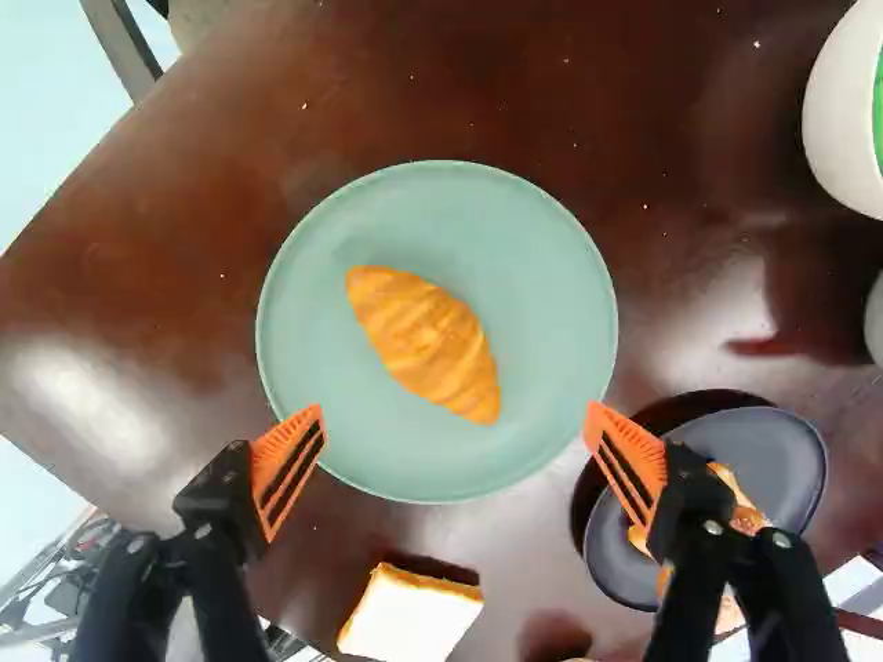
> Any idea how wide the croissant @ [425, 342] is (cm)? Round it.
Roughly 7 centimeters.
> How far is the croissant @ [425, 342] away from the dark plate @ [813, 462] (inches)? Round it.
Roughly 16 inches.
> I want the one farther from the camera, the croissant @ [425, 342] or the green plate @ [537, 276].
The green plate.
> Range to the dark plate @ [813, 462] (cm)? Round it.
Roughly 32 centimeters.
